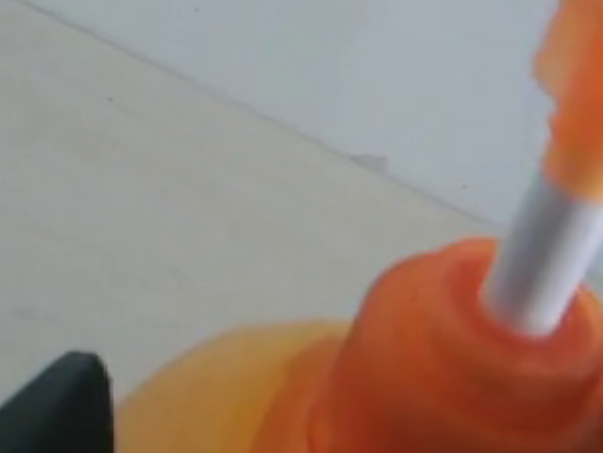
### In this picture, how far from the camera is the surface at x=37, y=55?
61.0 centimeters

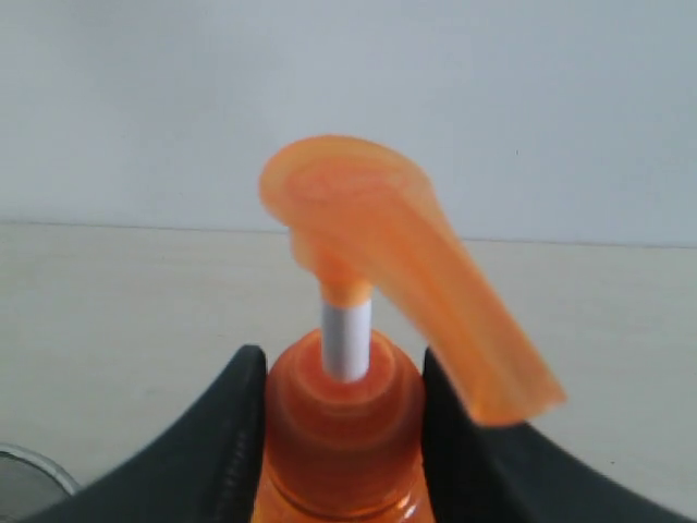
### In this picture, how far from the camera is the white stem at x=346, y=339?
9.9 centimeters

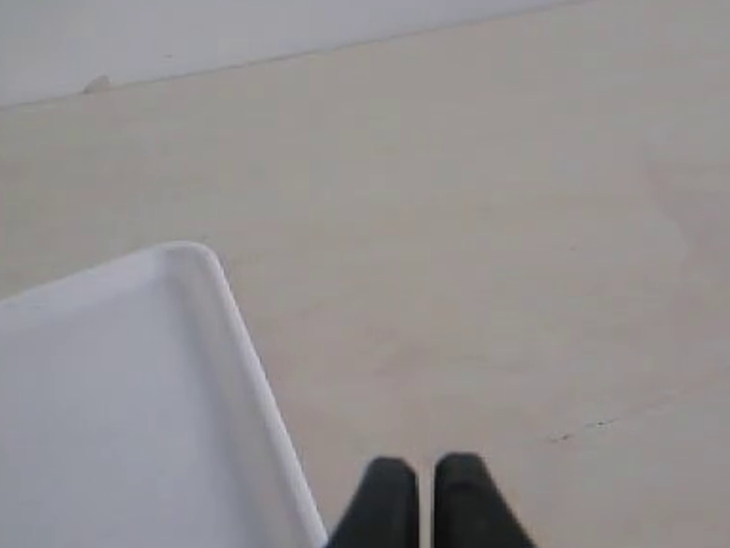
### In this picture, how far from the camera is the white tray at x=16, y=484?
38.4 centimeters

